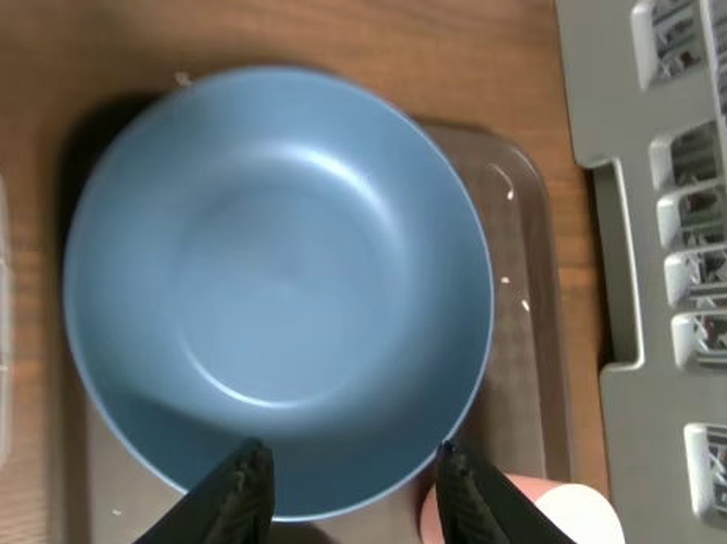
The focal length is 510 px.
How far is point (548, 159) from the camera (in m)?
0.377
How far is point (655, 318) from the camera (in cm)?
34.1
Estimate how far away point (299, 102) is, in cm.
25.5
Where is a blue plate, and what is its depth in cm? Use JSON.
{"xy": [279, 293], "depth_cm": 27.2}
